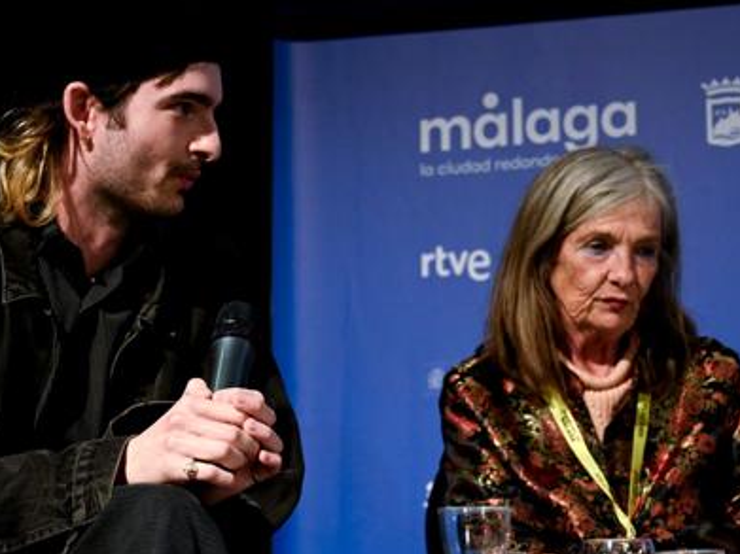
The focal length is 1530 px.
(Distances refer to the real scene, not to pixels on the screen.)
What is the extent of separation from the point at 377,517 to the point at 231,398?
1.48 metres

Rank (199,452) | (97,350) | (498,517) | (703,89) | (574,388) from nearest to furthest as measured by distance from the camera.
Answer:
(498,517) → (199,452) → (97,350) → (574,388) → (703,89)

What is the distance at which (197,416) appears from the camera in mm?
1928

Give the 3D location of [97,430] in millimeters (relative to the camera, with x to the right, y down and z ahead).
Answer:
(-404, 227, 2259)

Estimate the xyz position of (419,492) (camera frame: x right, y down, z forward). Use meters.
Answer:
(0.11, 0.48, 3.36)

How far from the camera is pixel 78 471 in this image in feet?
6.39

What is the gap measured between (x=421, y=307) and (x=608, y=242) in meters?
0.71

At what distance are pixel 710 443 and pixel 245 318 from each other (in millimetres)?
1029

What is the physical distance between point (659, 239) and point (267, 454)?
1.10 meters

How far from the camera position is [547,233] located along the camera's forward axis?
284 centimetres

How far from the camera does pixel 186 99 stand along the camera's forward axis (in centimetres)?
248

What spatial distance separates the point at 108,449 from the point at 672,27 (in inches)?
74.4

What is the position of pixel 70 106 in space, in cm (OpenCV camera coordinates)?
(-48, -27, 247)

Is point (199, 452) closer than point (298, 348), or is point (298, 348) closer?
point (199, 452)

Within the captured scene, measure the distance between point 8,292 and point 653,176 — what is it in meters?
1.25

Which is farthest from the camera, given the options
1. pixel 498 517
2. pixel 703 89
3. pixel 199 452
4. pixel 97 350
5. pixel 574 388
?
pixel 703 89

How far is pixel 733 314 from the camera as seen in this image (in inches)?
129

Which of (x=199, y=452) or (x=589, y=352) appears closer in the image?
(x=199, y=452)

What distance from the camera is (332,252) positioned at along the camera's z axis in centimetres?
348

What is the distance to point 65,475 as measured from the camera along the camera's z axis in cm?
196

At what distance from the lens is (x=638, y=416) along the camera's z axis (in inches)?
109

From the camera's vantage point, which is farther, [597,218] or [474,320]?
[474,320]

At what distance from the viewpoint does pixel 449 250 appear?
11.3ft
